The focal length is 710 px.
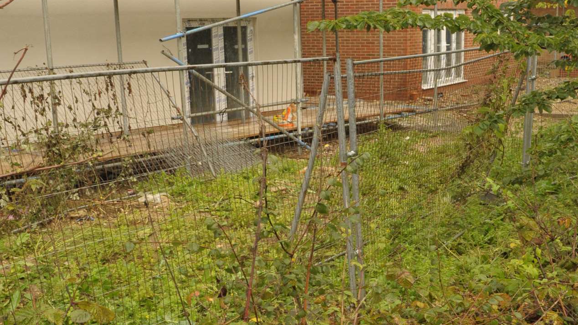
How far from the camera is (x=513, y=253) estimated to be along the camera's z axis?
5.28 metres

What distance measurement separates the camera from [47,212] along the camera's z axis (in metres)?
4.30

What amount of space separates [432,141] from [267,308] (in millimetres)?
3619

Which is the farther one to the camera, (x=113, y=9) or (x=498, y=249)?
(x=113, y=9)

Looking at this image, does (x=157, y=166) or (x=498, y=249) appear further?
(x=498, y=249)

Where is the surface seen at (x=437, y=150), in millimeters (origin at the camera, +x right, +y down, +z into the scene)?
(1418, -113, 6700)

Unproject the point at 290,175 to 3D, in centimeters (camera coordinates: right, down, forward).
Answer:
(1, 10, 567)

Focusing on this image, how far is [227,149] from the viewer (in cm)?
593

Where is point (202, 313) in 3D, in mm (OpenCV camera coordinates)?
(-612, 1068, 5088)

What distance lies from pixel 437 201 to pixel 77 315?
4.61 meters

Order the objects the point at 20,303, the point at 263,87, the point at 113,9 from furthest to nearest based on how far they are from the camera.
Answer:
the point at 263,87
the point at 113,9
the point at 20,303

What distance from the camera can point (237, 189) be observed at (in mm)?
5353

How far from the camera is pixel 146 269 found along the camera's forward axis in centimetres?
566

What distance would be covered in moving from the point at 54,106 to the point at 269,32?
30.9 feet

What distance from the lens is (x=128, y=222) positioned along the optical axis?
4.37 metres

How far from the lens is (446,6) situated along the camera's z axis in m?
20.8

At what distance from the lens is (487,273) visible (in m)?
4.99

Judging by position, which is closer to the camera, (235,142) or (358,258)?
(358,258)

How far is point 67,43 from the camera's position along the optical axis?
456 inches

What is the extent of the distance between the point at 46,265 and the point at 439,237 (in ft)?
12.3

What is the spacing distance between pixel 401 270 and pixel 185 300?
6.01ft

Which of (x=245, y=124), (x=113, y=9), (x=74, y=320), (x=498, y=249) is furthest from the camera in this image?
(x=113, y=9)

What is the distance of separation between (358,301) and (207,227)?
1.04 metres
